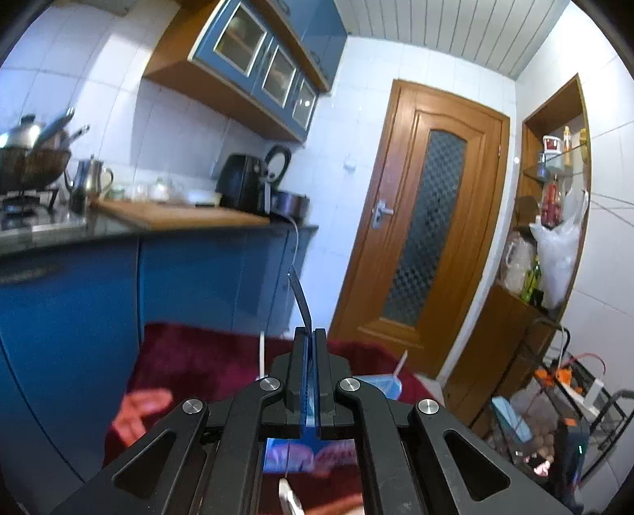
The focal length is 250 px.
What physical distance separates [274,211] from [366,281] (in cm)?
71.5

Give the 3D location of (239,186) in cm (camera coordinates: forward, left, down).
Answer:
(110.3, 36.4, -33.7)

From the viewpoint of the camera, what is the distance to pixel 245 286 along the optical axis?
1.00 m

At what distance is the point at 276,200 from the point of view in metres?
1.42

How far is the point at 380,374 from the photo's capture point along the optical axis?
0.50 metres

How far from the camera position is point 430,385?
1.43 metres

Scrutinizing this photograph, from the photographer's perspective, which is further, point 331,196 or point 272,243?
point 331,196

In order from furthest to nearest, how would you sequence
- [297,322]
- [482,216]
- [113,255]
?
[297,322] → [482,216] → [113,255]

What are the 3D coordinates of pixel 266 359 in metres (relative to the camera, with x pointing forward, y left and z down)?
(0.461, 0.100, 0.202)

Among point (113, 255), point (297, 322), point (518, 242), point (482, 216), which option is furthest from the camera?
point (297, 322)

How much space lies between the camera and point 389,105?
1379 millimetres

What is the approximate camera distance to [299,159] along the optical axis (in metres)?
1.61

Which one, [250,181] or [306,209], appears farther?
[306,209]

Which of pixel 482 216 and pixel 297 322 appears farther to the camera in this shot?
pixel 297 322

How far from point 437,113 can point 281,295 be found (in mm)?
1544

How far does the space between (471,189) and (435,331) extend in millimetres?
948

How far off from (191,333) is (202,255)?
28.8 centimetres

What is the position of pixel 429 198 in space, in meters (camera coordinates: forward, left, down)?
(1.404, -0.692, -0.367)

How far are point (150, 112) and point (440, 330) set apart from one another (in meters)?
2.00

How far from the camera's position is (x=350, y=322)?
1616 mm

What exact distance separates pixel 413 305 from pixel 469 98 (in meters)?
1.50

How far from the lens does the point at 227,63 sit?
2.240 ft

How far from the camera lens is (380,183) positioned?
146.6 cm
